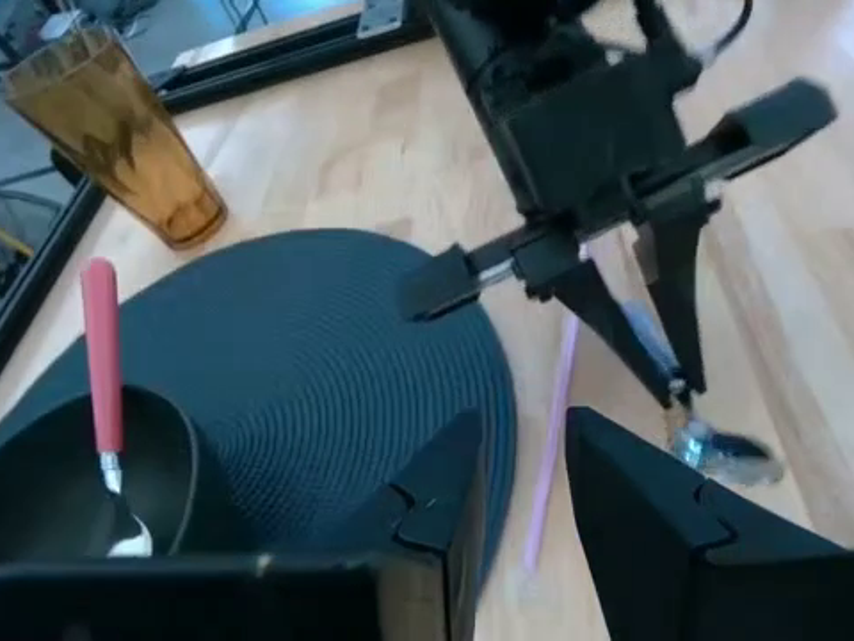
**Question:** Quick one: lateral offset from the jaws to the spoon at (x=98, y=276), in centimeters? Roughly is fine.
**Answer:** Looks like 19 cm to the left.

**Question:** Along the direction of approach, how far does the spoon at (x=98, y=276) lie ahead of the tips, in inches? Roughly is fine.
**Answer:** 7 in forward.

